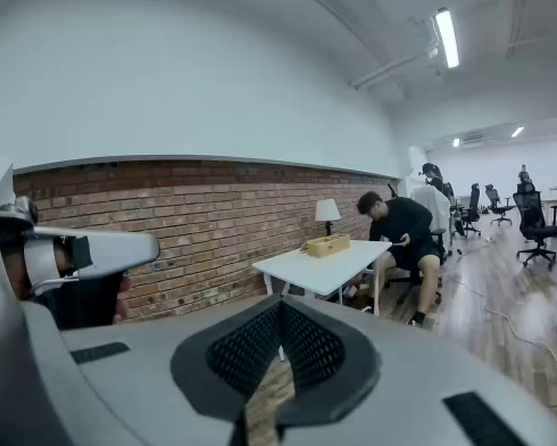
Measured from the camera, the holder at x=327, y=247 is 1.05 m away.
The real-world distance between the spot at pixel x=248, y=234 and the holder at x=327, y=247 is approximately 0.54 m.
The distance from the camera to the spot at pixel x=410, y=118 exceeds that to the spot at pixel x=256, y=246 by 1.37 m.
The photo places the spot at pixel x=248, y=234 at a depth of 1.19 m.
